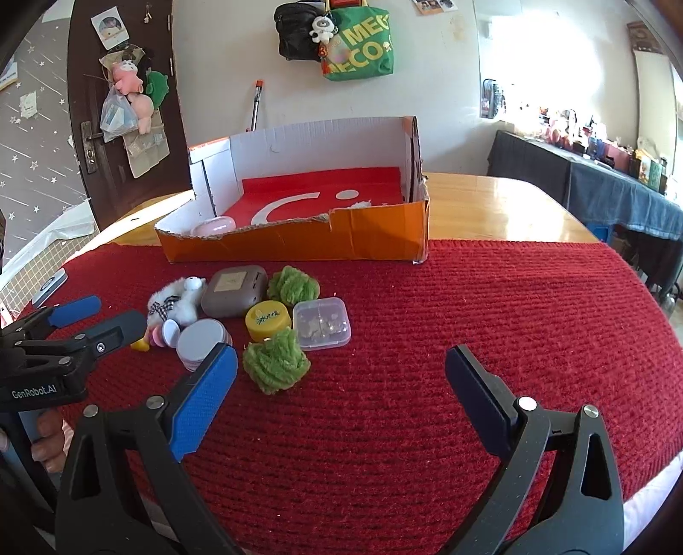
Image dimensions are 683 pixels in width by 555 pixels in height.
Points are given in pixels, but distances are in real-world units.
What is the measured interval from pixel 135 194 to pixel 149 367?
148.6cm

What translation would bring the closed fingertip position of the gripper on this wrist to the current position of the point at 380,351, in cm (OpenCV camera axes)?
(2.2, 0.8, 1.7)

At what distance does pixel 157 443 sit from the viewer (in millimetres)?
43

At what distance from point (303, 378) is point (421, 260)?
13.6 centimetres

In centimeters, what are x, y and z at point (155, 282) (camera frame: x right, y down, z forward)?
(-18.0, 0.8, 21.3)

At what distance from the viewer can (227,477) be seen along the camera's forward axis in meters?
0.087

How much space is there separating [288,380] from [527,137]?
1.394m

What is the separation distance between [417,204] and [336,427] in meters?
0.155

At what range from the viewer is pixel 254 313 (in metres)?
0.154

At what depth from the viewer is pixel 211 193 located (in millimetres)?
322

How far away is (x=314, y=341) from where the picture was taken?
142 millimetres

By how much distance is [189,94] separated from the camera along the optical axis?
1161mm

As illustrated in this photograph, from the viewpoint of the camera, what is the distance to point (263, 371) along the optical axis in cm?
11.6

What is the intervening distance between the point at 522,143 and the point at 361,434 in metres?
1.175

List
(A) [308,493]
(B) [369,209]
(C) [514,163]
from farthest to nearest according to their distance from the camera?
1. (C) [514,163]
2. (B) [369,209]
3. (A) [308,493]

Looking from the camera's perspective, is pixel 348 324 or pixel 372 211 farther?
pixel 372 211

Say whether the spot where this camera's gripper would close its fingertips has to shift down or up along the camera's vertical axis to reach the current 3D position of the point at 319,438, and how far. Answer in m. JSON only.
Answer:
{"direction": "down", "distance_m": 0.041}

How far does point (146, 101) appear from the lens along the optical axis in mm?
892

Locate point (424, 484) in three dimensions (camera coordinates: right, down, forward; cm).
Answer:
(3.6, 9.0, 8.2)

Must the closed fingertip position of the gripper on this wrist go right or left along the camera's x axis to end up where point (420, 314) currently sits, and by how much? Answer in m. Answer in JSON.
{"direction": "right", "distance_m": 0.052}

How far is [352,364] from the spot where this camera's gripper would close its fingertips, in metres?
0.019

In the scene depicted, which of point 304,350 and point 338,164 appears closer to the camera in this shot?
point 304,350

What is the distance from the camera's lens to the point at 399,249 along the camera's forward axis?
0.682ft

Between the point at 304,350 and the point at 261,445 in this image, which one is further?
the point at 304,350

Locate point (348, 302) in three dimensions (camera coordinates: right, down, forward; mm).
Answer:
(6, 19, 182)

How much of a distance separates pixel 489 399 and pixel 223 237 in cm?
20.6

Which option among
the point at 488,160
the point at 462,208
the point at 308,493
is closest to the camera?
the point at 308,493
